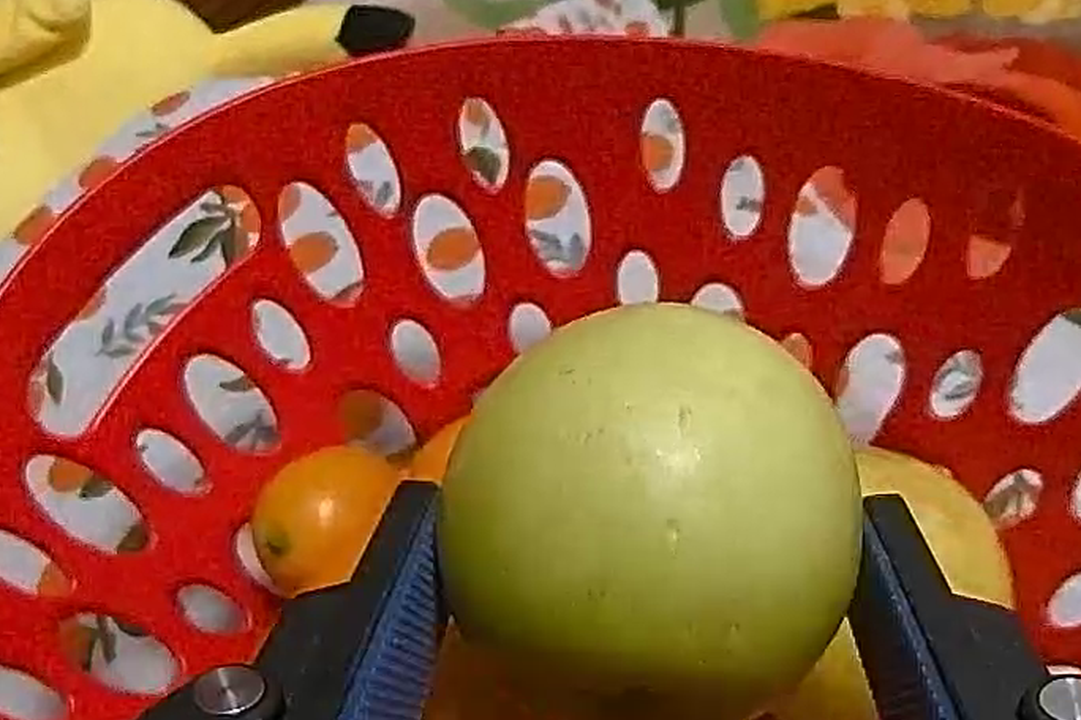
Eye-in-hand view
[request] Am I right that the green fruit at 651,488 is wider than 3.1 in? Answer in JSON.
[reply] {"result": false}
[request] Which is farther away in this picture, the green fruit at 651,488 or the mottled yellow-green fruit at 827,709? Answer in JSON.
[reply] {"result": "mottled yellow-green fruit"}
